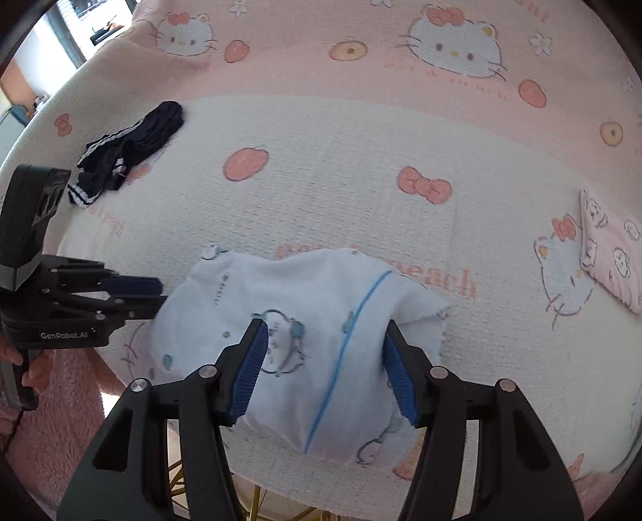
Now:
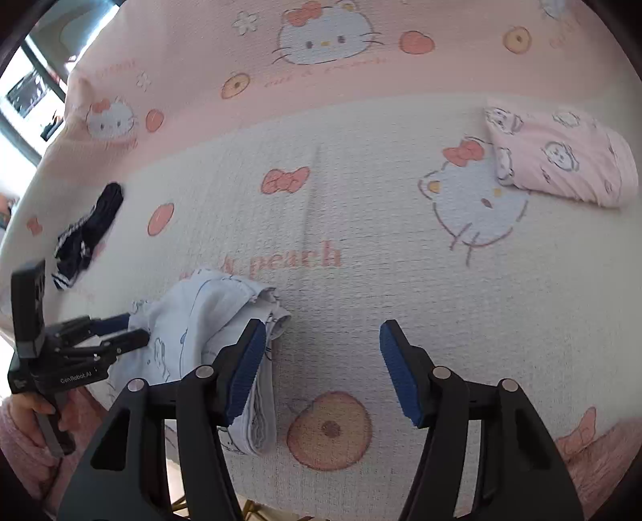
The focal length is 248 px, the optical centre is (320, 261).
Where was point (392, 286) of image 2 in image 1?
[507, 329]
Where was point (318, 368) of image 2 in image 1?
hidden
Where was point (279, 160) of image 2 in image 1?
[415, 160]
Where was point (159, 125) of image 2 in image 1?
[241, 58]
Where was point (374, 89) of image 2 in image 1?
[501, 127]
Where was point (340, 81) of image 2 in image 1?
[469, 101]
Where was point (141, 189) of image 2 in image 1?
[212, 119]
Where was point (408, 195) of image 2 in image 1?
[528, 252]
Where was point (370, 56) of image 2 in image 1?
[492, 87]
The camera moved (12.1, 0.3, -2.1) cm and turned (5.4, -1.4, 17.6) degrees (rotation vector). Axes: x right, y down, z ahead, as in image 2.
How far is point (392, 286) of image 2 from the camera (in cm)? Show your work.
Same point in image 1: (507, 329)
Lens distortion: too large to triangulate
Depth by eye ~ 17.2 cm
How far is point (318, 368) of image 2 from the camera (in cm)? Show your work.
Same point in image 1: hidden, so can't triangulate
Depth by eye ~ 16.4 cm
